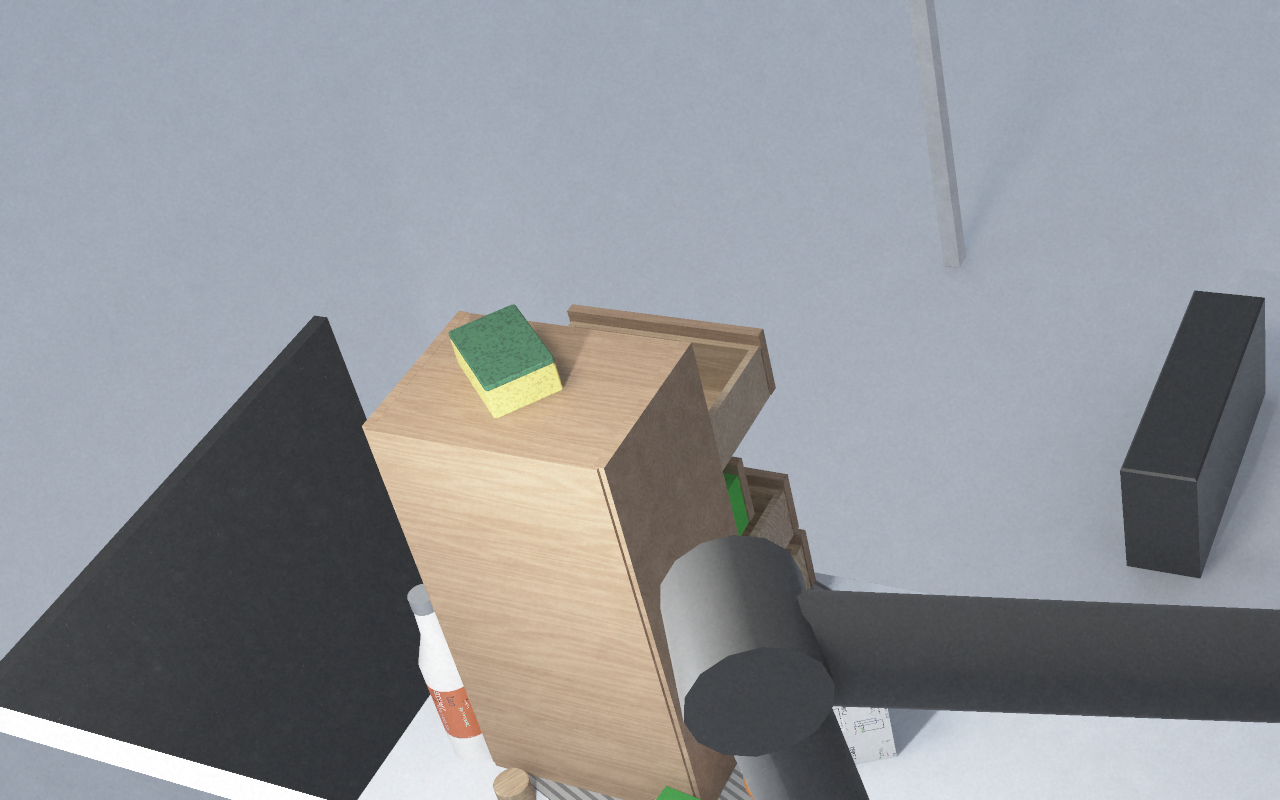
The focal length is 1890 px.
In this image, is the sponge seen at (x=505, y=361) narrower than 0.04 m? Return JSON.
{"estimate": false}
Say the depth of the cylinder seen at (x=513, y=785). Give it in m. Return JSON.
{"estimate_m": 1.98}
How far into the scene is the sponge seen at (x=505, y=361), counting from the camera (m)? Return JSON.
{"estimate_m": 1.73}
